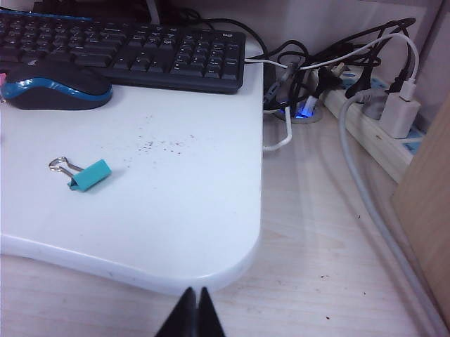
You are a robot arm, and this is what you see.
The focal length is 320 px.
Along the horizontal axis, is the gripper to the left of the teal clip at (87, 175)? No
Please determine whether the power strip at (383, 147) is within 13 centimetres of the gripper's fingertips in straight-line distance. No
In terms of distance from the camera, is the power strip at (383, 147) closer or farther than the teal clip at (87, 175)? farther
